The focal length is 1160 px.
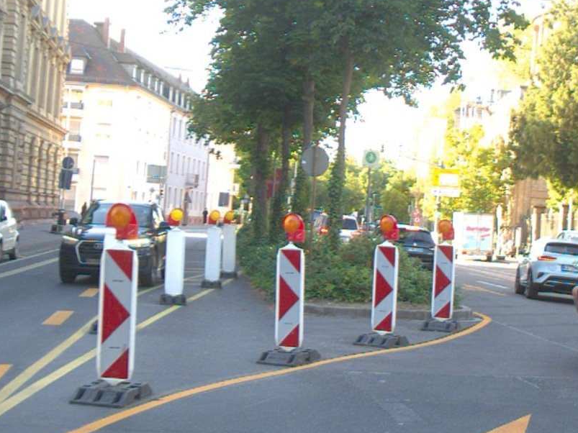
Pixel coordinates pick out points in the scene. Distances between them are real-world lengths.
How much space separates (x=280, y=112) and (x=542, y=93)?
26763 millimetres

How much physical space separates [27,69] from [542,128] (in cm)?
2593

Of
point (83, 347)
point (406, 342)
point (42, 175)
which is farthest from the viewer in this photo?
point (42, 175)

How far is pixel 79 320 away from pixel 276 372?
4697 millimetres

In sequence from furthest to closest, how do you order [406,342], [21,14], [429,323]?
1. [21,14]
2. [429,323]
3. [406,342]

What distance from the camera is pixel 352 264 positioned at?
20.0 meters

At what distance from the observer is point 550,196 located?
69327mm

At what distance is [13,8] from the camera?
4913 cm

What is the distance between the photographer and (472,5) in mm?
20476

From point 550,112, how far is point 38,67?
1071 inches

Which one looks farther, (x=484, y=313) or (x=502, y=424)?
(x=484, y=313)

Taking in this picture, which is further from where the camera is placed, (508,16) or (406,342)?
(508,16)

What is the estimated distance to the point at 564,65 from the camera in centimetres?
5636

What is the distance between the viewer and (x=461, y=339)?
14832 millimetres

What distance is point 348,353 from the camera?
1288 centimetres

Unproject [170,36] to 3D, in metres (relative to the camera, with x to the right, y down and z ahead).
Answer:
(-4.08, -5.90, 39.80)

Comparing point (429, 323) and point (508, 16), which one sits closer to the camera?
point (429, 323)

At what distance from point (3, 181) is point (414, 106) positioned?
63.9ft

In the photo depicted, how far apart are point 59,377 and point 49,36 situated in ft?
180

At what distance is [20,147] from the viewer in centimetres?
5211

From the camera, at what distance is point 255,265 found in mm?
28681

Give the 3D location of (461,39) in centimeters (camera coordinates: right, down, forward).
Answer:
(334, -328, 2263)

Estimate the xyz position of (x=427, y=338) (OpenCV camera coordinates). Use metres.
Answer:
(1.76, 1.48, 14.82)
